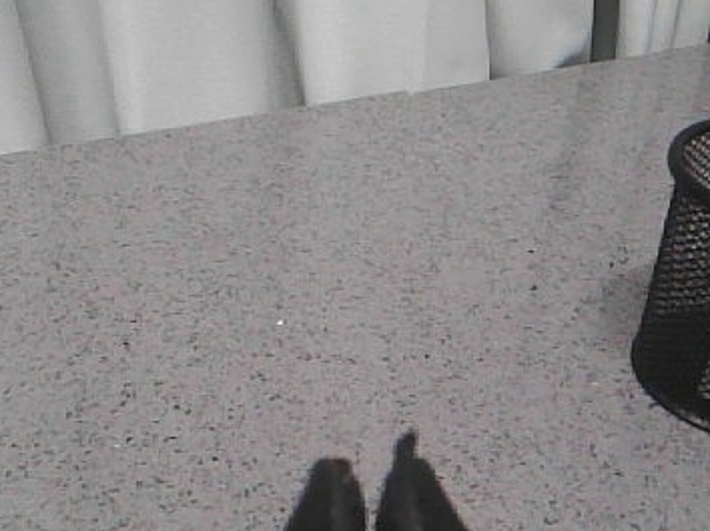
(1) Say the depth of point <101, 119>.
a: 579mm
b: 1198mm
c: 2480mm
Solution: a
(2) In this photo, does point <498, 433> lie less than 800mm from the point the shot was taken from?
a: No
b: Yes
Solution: b
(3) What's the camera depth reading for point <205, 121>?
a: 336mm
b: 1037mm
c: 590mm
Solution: c
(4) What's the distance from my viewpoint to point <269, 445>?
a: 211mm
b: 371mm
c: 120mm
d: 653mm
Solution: b
